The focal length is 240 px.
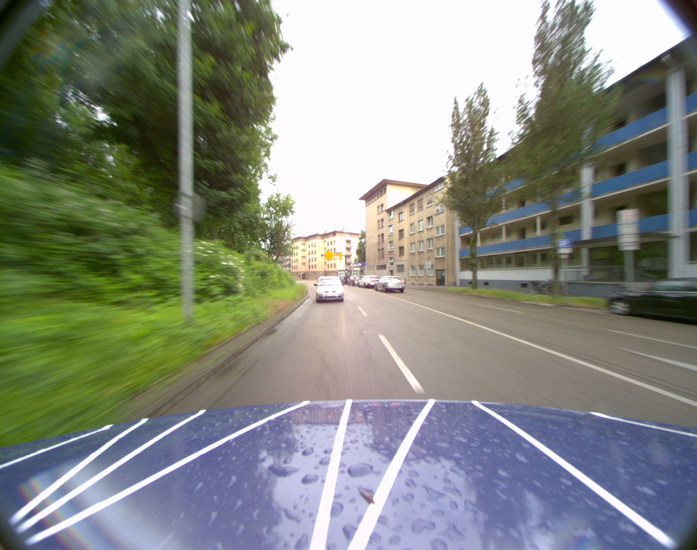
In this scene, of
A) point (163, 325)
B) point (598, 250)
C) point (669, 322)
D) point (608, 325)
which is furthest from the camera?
point (598, 250)

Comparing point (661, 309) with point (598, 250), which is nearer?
point (661, 309)

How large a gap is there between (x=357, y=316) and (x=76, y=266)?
8.15 metres

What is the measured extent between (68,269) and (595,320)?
15.4 meters

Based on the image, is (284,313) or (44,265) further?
(284,313)

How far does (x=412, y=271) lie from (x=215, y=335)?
1329 inches

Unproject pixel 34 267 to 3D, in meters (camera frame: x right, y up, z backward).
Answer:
(-6.42, 0.20, -4.98)

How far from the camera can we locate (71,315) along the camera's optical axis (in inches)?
180

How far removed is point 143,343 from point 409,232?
36.3 m

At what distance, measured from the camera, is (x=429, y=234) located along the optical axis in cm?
3226

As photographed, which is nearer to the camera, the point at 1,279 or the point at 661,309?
the point at 1,279

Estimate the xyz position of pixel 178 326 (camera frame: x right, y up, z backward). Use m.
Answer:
(-3.61, -1.02, -5.15)

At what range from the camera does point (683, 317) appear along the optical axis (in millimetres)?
7264

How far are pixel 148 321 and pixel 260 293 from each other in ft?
24.5

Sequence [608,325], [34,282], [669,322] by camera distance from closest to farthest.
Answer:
1. [34,282]
2. [608,325]
3. [669,322]

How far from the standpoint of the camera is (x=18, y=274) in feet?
15.8

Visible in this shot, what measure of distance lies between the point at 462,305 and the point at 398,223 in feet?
96.9

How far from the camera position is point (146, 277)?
6442mm

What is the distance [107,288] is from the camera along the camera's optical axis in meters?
5.97

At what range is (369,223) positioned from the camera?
51.6 m

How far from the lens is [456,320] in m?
8.55

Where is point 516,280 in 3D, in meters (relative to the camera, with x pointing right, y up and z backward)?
(14.23, -0.23, -20.86)

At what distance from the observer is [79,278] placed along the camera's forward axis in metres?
5.76
